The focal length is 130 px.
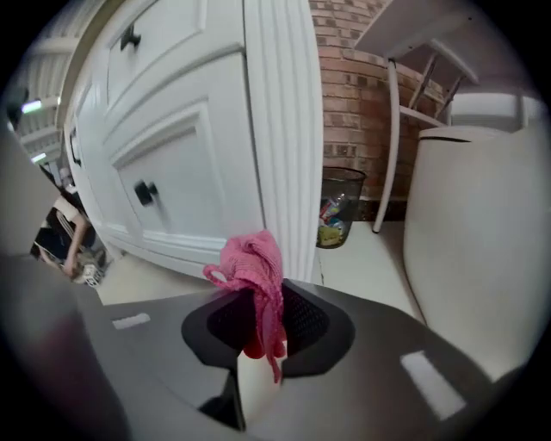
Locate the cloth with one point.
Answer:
(254,267)

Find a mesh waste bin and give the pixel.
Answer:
[340,207]

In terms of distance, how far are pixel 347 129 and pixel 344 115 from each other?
58mm

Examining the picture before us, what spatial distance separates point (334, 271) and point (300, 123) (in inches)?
19.79

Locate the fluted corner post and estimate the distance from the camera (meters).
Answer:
(280, 129), 0.082 meters

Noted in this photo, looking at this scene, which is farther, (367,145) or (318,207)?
(367,145)

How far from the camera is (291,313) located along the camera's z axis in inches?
3.64

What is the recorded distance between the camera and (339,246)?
526 mm

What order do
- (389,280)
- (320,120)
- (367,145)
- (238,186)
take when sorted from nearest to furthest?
(320,120), (238,186), (389,280), (367,145)

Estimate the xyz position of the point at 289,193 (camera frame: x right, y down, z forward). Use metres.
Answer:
(0.013, -0.021, 0.106)

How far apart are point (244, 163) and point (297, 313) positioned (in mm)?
122

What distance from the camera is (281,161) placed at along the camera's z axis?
94 mm

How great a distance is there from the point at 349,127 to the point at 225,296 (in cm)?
65.0

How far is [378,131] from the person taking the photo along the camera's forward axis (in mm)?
406

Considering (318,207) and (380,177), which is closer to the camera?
(318,207)

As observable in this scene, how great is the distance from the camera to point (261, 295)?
3.75 inches

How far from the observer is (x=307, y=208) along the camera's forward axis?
11.1 cm

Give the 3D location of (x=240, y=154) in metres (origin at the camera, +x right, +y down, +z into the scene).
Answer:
(-0.026, -0.049, 0.093)

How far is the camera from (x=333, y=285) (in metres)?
0.405

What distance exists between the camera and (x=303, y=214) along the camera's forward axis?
115 millimetres
